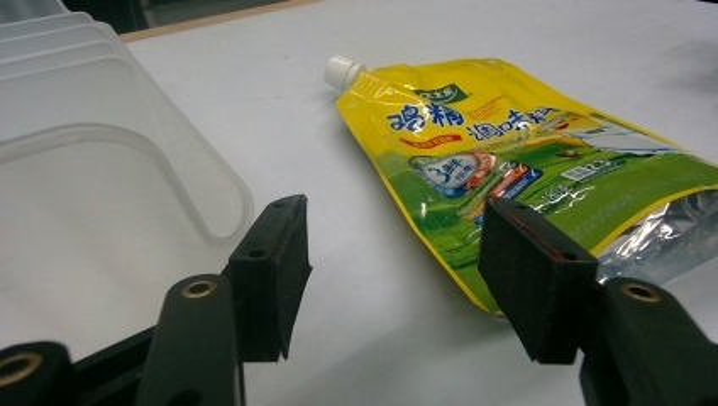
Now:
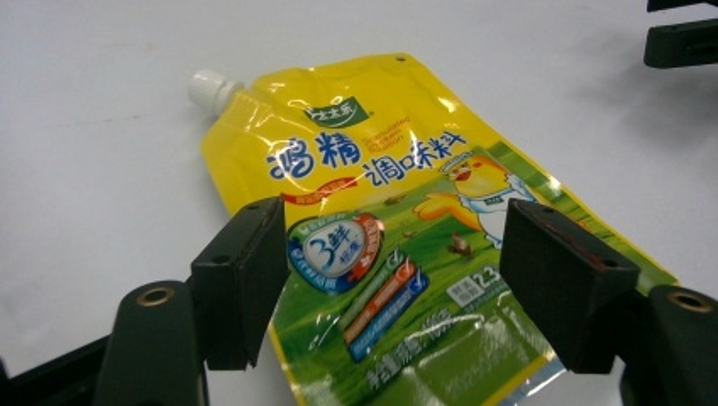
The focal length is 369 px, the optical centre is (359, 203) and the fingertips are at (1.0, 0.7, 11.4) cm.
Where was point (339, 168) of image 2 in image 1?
[446, 127]
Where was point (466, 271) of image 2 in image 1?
[577, 164]
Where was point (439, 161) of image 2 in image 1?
[535, 125]
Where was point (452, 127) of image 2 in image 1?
[545, 105]
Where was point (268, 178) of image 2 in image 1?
[389, 129]
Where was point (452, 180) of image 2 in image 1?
[552, 130]
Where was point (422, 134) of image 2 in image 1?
[518, 107]
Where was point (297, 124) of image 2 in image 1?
[409, 95]
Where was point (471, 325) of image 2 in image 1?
[588, 190]
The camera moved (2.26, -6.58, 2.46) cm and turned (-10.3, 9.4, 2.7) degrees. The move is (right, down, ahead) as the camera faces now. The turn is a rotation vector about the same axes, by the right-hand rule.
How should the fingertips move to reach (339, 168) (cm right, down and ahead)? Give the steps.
In image 1: (446, 127)
Lens distortion: small
Corrected for the turn = (446, 127) rotated by (10.3, -9.4, -2.7) degrees = (382, 54)
Parallax in y = 54 - 168 = -114 px
Pixels from centre = 54 - 203 = -149 px
Depth = (focal length * move down - pixels from centre * move ahead) / parallax = (369 * (-6.58) - (-149) * 2.46) / (-114) = (-2428.02 - (-366.54)) / (-114) = -2061.48 / (-114) = 18.1 cm
Right of the camera = (x - centre x) * depth / focal length = (339 - 359) * 18.1 / 369 = -1.0 cm
Down from the camera = (y - centre y) * depth / focal length = (168 - 203) * 18.1 / 369 = -1.7 cm
From the fingertips = (right, down, depth) - fingertips = (-1.0, -1.7, 18.1) - (1.0, 0.7, 11.4) = (-2.0, -2.4, 6.7) cm
Would closing now pinch that exact spot? no
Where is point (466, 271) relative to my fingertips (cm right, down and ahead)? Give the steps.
In image 1: (577, 164)
Lens distortion: small
Corrected for the turn = (577, 164) rotated by (10.3, -9.4, -2.7) degrees = (505, 92)
Parallax in y = 92 - 271 = -179 px
Pixels from centre = 92 - 203 = -111 px
Depth = (focal length * move down - pixels from centre * move ahead) / parallax = (369 * (-6.58) - (-111) * 2.46) / (-179) = (-2428.02 - (-273.06)) / (-179) = -2154.96 / (-179) = 12.0 cm
Right of the camera = (x - centre x) * depth / focal length = (466 - 359) * 12.0 / 369 = 3.5 cm
Down from the camera = (y - centre y) * depth / focal length = (271 - 203) * 12.0 / 369 = 2.2 cm
From the fingertips = (right, down, depth) - fingertips = (3.5, 2.2, 12.0) - (1.0, 0.7, 11.4) = (2.5, 1.5, 0.6) cm
Would closing now pinch that exact spot? maybe
